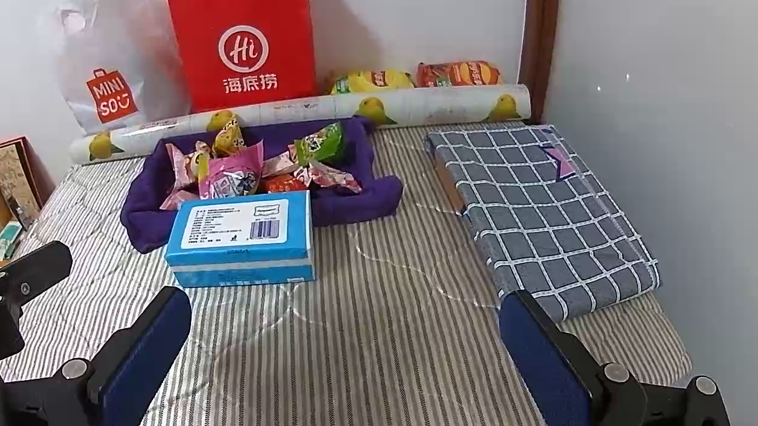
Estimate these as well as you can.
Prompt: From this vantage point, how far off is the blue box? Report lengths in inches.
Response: 14.3

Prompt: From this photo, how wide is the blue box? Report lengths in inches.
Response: 3.8

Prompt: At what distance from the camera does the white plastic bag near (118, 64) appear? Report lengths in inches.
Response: 20.3

